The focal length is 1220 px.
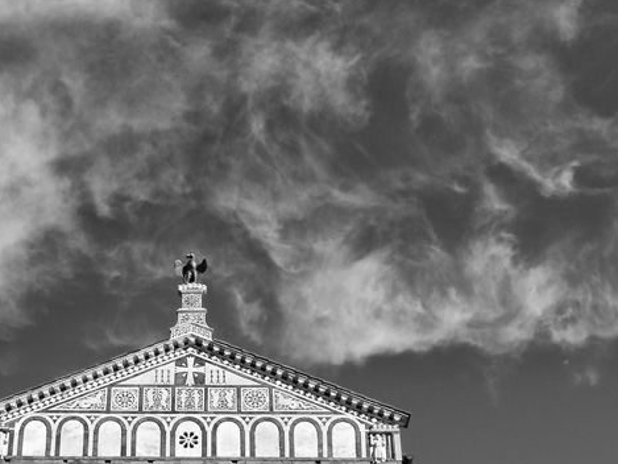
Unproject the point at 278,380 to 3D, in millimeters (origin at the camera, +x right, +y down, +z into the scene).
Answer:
(-641, 3132, 25494)

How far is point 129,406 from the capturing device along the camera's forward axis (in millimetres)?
24751

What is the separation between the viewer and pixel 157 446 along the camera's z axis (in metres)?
24.2

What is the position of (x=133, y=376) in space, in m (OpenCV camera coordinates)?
(-3.68, 3.05, 25.26)

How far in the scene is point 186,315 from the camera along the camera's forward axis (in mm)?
26853

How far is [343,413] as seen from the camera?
25.1m

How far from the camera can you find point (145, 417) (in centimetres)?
2463

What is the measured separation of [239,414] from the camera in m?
24.8

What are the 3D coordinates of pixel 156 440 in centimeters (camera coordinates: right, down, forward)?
(-309, 425, 2432)

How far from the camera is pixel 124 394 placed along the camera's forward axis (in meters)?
24.9

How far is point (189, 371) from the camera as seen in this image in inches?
1004

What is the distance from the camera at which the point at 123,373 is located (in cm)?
2529

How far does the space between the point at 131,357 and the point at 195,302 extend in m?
2.42
